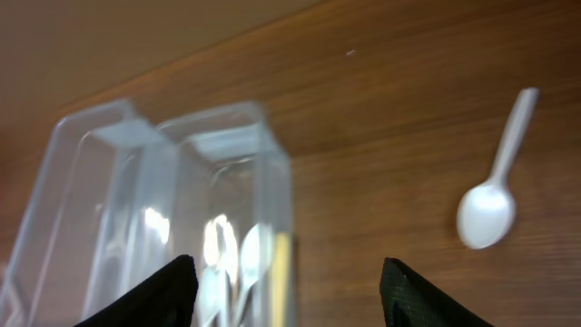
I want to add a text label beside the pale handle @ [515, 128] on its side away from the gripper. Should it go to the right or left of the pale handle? Right.
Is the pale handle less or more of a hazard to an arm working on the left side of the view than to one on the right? Less.
